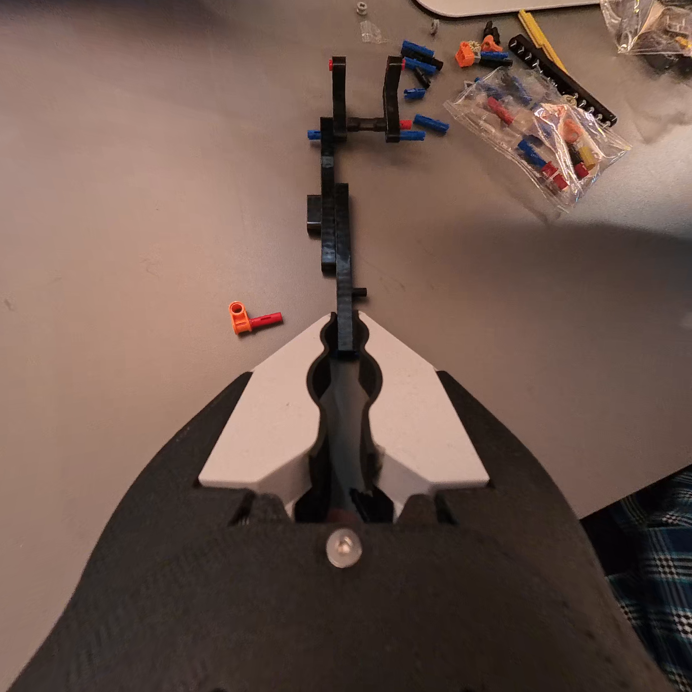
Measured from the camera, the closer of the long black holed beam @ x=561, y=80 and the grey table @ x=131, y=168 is the grey table.
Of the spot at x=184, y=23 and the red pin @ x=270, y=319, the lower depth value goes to the red pin @ x=270, y=319.
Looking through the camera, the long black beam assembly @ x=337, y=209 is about sixteen centimetres away.
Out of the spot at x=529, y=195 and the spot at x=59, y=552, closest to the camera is the spot at x=59, y=552.
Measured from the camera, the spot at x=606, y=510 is eighteen centimetres away.
